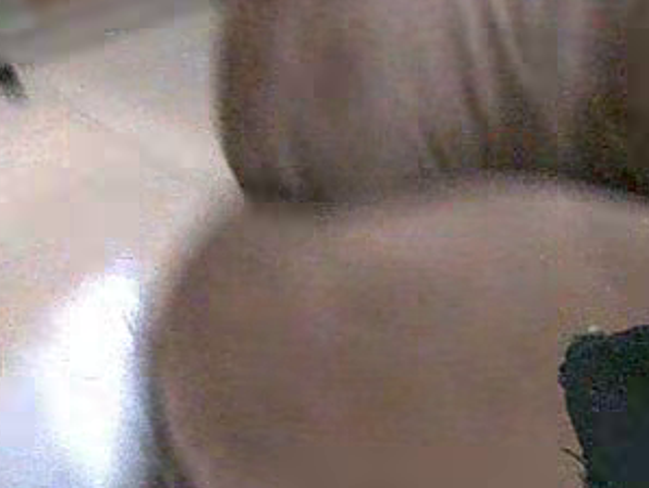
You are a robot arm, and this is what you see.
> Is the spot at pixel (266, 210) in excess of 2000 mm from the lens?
no
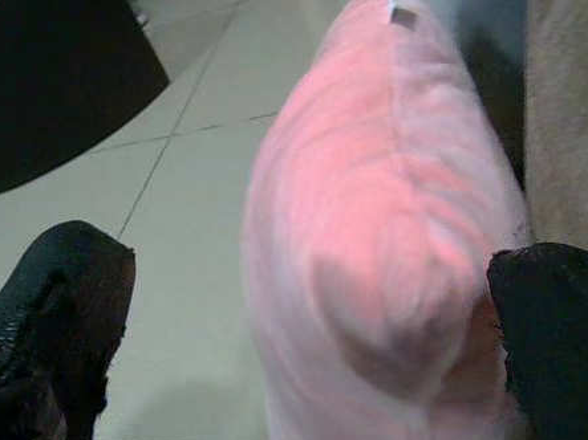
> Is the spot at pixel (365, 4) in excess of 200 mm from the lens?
yes
